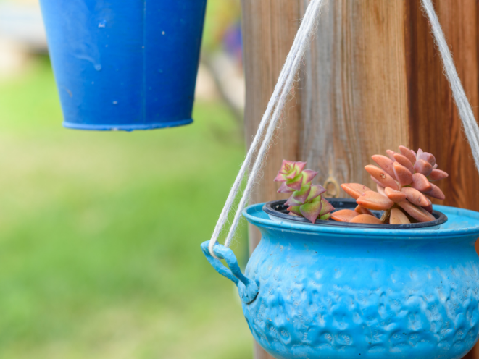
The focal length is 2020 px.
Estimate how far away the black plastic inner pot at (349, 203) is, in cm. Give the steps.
Edge pixels: (262, 207), (447, 218)
Real size ~ 12.3 cm
Apparent size = sqrt((447 - 262)**2 + (218 - 207)**2) = 185 px
Distance = focal length * real size / apparent size = 2020 * 12.3 / 185 = 134.3 cm
